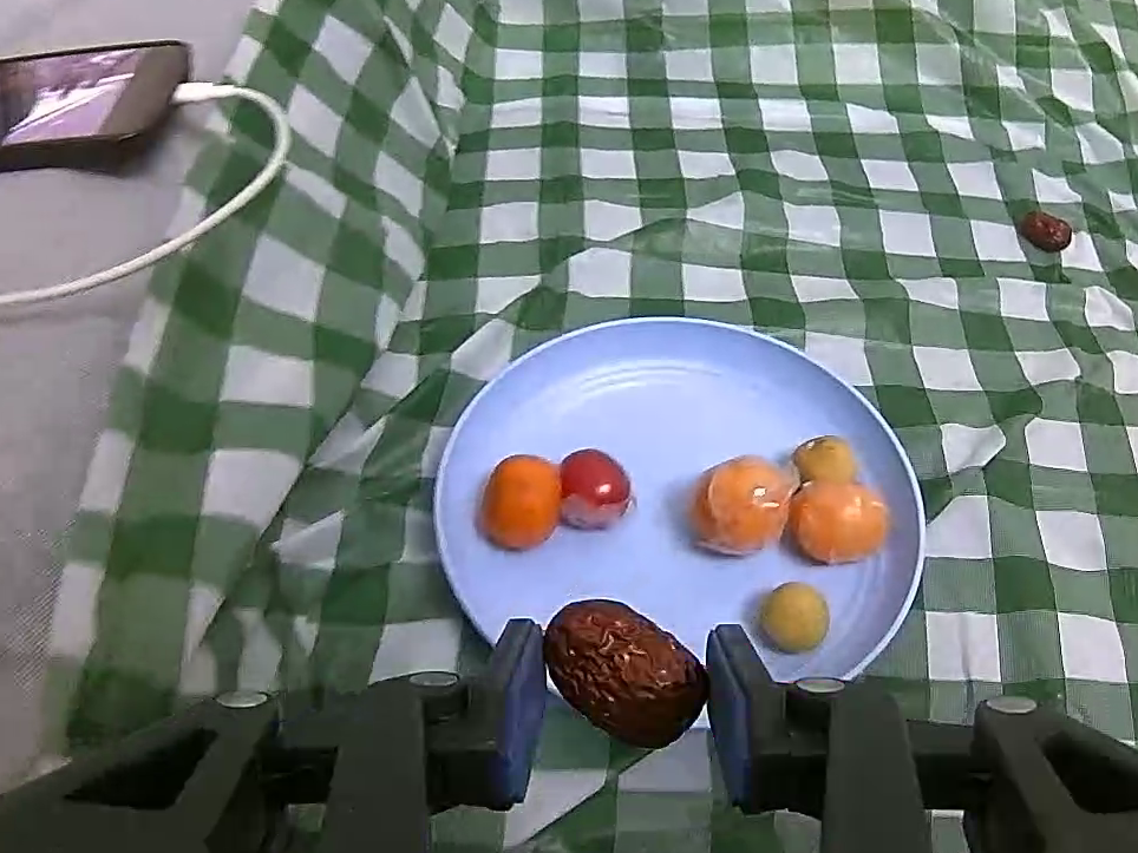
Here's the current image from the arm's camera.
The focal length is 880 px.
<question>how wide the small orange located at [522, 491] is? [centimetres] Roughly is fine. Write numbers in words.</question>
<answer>three centimetres</answer>
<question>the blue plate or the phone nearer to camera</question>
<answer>the phone</answer>
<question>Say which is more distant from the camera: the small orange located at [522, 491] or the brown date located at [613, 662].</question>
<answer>the small orange</answer>
